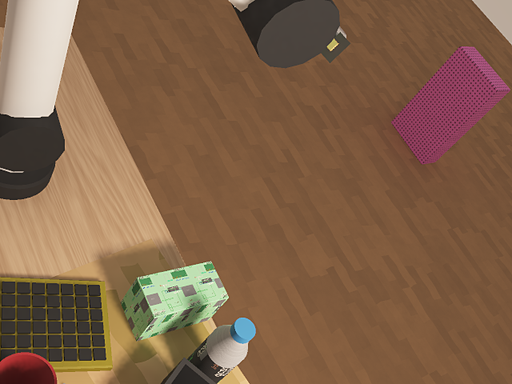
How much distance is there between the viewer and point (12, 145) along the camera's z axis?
0.826 metres

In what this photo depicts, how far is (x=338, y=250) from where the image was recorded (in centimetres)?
246.3

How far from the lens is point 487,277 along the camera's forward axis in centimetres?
283.5

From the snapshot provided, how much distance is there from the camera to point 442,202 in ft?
9.961

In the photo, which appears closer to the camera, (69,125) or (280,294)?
(69,125)

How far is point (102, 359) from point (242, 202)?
1582 millimetres

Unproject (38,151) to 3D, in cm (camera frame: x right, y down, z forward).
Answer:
(-30.2, -5.6, 85.6)

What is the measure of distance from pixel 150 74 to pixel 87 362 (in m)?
1.926

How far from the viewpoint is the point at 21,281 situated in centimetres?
82.5

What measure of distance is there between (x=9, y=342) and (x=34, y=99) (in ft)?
1.013

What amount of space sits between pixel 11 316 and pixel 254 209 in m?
1.625

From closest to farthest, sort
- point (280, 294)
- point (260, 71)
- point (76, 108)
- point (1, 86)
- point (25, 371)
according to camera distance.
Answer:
point (25, 371)
point (1, 86)
point (76, 108)
point (280, 294)
point (260, 71)

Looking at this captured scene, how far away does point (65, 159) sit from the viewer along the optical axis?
39.48 inches

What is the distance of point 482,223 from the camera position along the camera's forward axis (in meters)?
3.090

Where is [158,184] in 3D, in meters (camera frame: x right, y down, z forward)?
(-0.351, -0.027, 2.226)

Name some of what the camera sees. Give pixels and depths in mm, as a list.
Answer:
- box [173,299]: 848 mm

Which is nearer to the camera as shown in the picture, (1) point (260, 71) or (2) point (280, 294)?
(2) point (280, 294)

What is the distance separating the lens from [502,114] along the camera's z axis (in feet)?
13.144
